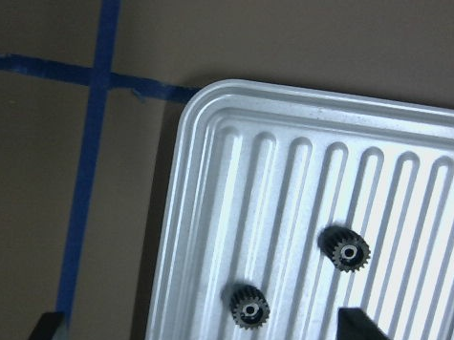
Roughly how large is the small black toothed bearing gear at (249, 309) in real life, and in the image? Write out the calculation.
Physical size: about 2.3 cm
Edge pixels: (239, 288), (258, 327)
Size in the image = sqrt((258 - 239)^2 + (327 - 288)^2) = 43 px
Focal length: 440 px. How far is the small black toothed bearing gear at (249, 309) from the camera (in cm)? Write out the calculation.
Depth = focal length * physical size / size in the image = 440 * 2.3 / 43 = 23.5 cm
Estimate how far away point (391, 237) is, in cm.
24.8
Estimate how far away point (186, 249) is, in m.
0.249
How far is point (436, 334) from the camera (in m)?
0.258
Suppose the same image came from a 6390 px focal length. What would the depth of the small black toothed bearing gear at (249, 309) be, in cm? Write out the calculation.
Depth = focal length * physical size / size in the image = 6390 * 2.3 / 43 = 341.8 cm
